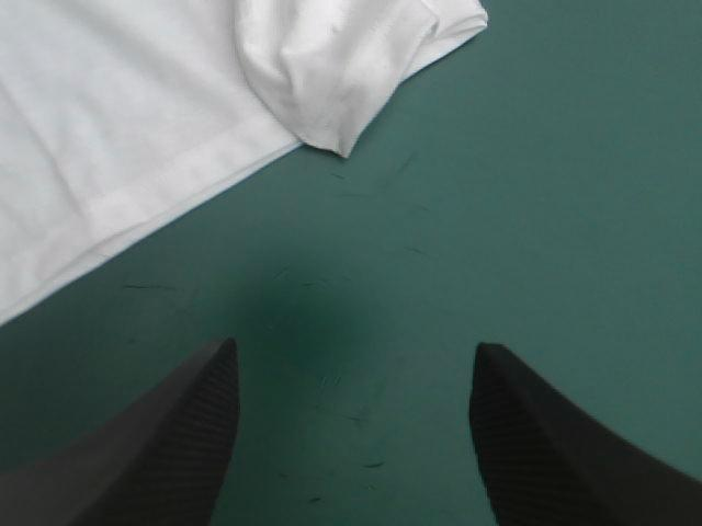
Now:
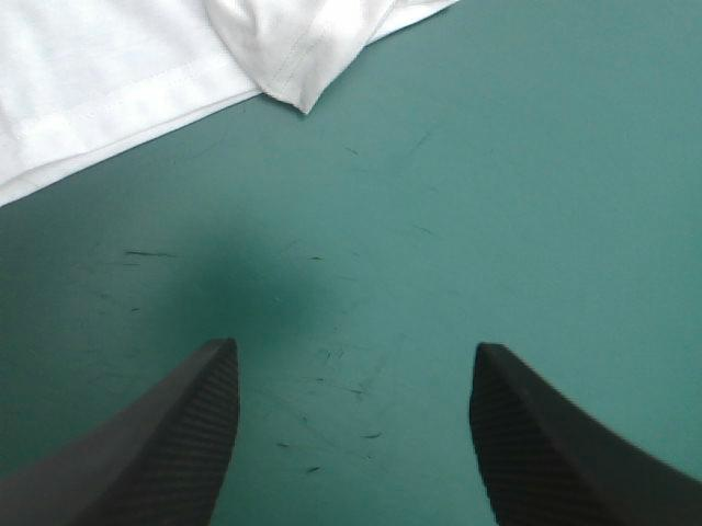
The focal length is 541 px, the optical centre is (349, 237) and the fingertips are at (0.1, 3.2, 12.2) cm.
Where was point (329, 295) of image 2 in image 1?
[330, 322]
